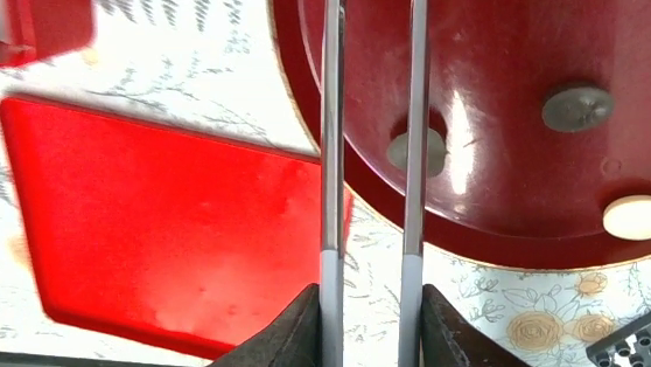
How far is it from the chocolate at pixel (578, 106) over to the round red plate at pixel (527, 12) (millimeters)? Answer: It's about 56 mm.
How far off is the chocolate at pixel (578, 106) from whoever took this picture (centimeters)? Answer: Maybe 26.6 cm.
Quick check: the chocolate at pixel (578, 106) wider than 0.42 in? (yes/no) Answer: yes
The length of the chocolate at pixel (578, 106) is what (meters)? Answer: 0.037 m or so.
